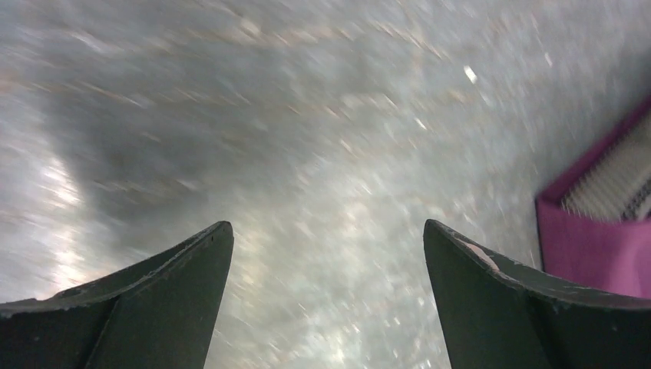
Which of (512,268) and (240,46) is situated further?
(240,46)

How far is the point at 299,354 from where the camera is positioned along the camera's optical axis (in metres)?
0.219

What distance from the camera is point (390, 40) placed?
192 mm

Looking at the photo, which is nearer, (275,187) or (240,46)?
(240,46)

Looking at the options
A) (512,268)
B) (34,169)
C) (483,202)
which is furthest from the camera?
(483,202)

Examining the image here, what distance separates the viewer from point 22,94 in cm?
11.9

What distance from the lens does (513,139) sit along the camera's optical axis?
0.917ft

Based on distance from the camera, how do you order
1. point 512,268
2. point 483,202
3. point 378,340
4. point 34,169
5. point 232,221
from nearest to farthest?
point 512,268 → point 34,169 → point 232,221 → point 378,340 → point 483,202

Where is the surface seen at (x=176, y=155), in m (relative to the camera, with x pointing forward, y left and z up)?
(0.150, 0.070, 0.014)

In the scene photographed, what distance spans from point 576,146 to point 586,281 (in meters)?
0.134

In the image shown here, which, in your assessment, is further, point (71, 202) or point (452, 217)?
point (452, 217)

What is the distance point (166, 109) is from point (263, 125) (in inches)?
1.75

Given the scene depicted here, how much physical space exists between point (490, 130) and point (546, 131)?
0.084 m

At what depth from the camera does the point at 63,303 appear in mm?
63

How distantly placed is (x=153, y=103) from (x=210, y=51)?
3.4cm

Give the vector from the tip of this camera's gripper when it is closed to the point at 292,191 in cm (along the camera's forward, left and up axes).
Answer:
(3.6, 1.9, 1.5)

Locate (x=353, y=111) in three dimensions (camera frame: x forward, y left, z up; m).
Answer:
(0.192, -0.013, 0.043)

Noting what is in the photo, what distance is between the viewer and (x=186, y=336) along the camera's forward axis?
101 millimetres

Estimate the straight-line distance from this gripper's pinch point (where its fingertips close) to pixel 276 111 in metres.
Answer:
0.065

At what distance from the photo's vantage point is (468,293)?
9.9cm

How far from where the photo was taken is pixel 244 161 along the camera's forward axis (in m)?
0.167

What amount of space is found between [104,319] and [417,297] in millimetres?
242

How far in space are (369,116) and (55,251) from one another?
0.544 ft

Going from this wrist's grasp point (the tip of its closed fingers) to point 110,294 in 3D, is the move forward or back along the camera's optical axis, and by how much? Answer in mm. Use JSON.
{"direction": "back", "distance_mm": 77}

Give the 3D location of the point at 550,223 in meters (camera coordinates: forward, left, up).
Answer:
(0.316, -0.211, -0.036)

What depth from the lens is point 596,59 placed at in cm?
31.5

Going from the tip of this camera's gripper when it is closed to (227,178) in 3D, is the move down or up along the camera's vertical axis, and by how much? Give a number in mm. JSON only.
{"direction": "up", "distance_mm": 22}
